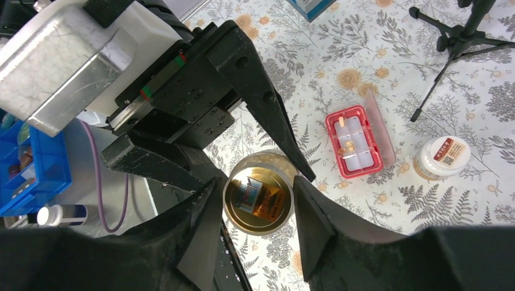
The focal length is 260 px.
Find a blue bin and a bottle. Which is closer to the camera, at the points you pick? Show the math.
Blue bin: pixel (50, 163), depth: about 67.4 cm
Bottle: pixel (440, 160), depth: about 30.0 cm
Comparison: 30.0 < 67.4
Answer: bottle
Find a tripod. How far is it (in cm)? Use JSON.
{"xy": [464, 37], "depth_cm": 34.7}
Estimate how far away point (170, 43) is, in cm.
13.1
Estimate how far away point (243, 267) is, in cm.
47.3
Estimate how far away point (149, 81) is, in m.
0.136
